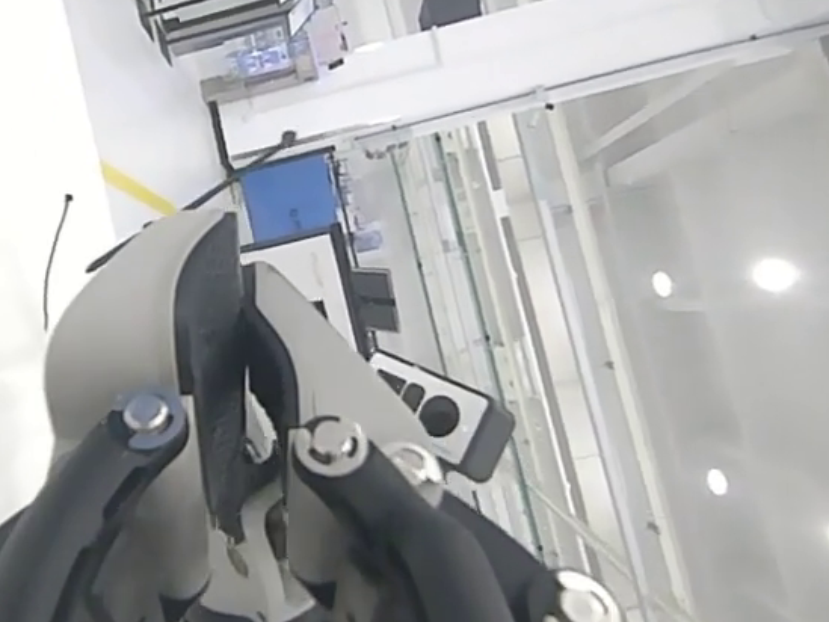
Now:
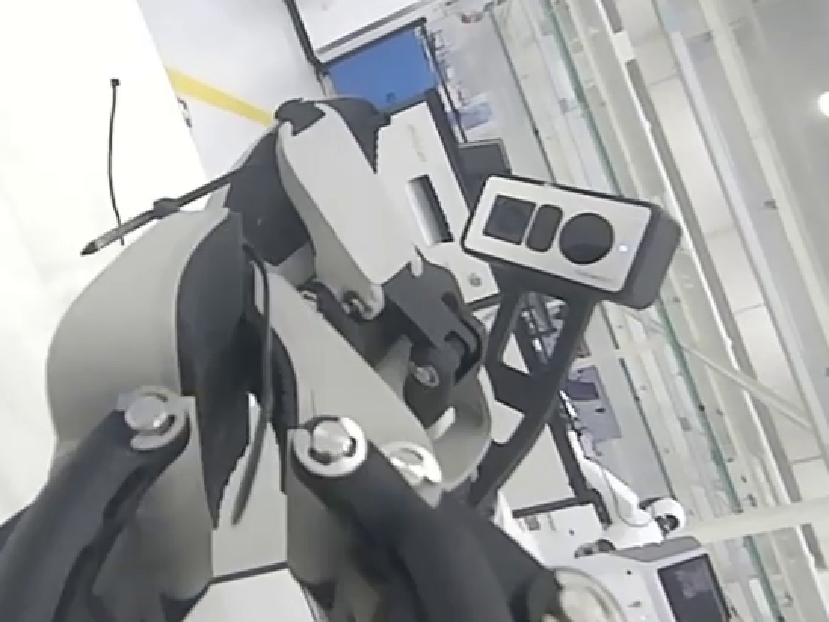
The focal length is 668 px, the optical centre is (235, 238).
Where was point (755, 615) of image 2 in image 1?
out of view
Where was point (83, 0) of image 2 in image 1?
[46, 104]
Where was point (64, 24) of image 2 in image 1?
[26, 125]
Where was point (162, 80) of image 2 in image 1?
[102, 184]
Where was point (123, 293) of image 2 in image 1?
moved
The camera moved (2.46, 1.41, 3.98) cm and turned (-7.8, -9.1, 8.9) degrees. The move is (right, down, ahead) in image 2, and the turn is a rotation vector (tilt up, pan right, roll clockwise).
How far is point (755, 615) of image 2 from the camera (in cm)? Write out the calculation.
Same point in image 1: out of view, so can't triangulate
Depth ~ 398.9 cm
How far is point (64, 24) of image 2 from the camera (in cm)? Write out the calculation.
Same point in image 1: (26, 125)
Lens distortion: small
Without the rotation = (26, 125) rotated by (7.8, 9.1, -8.9) degrees = (112, 61)
Shift in x = 112 - 64 = 48 px
Pixels from centre = 112 - 235 = -123 px
Depth = (focal length * move right - pixels from centre * move ahead) / shift = (668 * 2.46 - (-123) * 3.98) / 48 = (1643.28 - (-489.54)) / 48 = 2132.82 / 48 = 44.4 cm
